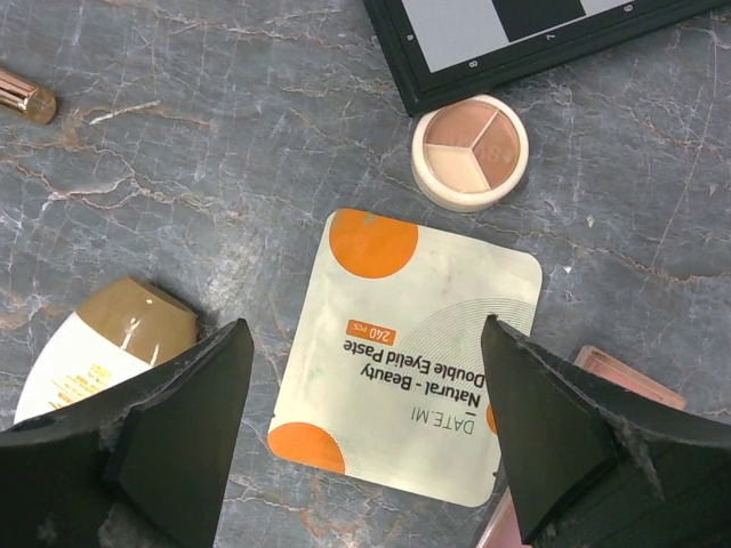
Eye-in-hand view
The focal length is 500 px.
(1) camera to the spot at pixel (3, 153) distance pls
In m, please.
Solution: 0.233
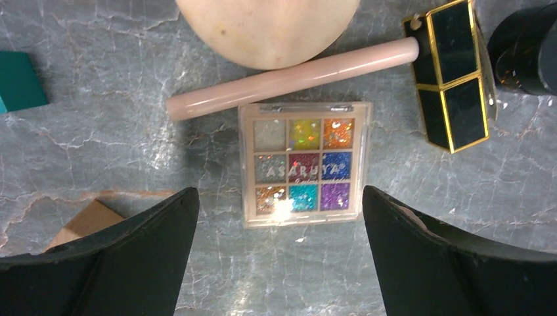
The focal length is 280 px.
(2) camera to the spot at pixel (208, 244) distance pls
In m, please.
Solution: 0.175
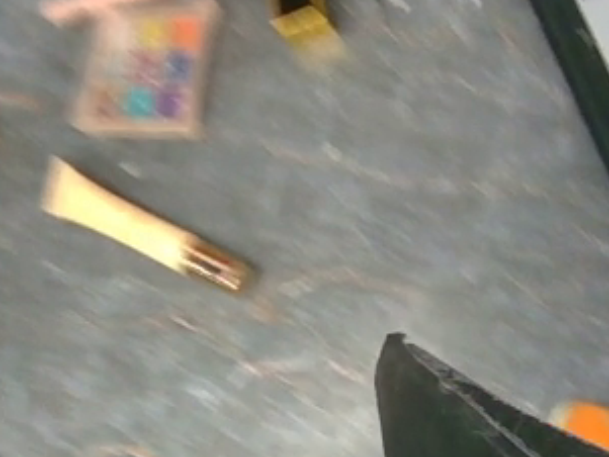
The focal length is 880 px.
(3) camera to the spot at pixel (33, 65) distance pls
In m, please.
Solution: 0.480
